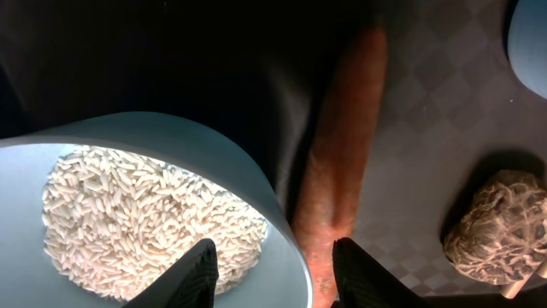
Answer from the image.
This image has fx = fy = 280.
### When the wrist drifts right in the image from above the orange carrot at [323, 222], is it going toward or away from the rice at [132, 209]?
away from

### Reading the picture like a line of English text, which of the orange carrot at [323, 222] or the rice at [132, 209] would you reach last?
the orange carrot

